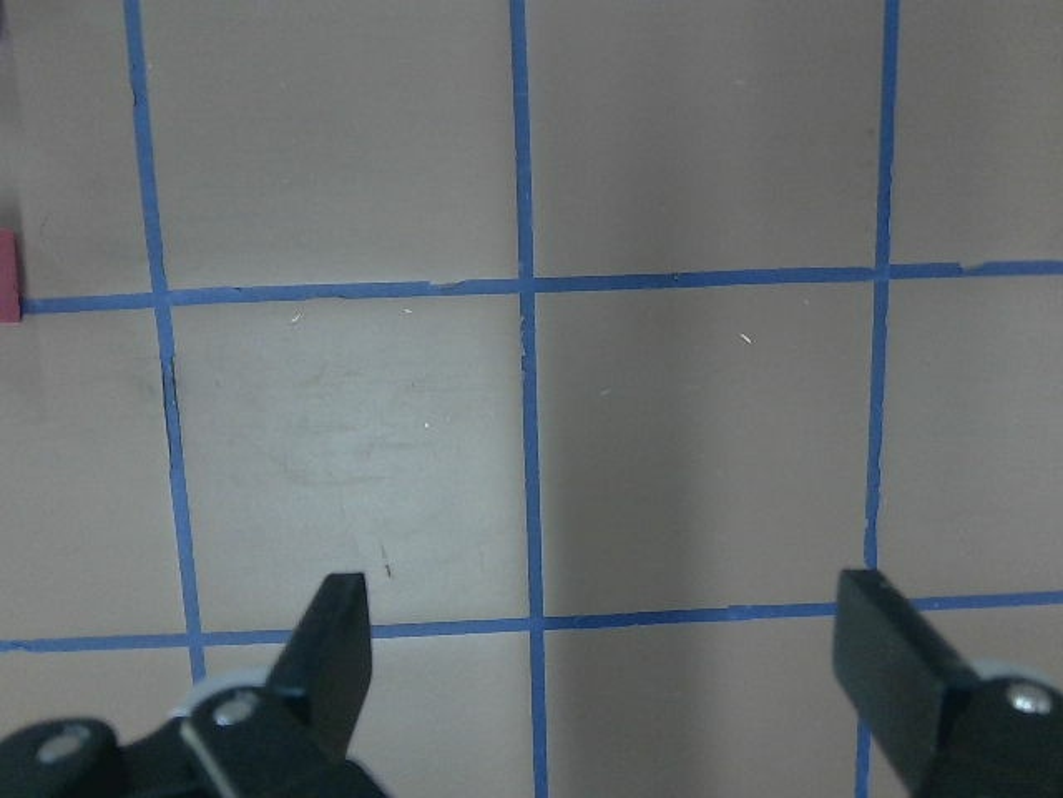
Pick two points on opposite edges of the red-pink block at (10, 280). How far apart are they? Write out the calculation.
Real span ≈ 6.0 cm
Endpoints: (10, 230), (10, 323)
Apparent span = 323 − 230 = 93 px
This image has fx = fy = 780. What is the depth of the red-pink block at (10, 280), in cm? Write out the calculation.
Depth = focal length × real span / apparent span = 780 × 6.0 / 93 = 50.3 cm
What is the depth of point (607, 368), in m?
0.531
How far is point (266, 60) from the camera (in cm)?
49.1
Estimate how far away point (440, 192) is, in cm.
50.9
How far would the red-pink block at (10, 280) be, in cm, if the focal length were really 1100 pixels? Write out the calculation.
Depth = focal length × real span / apparent span = 1100 × 6.0 / 93 = 71.0 cm
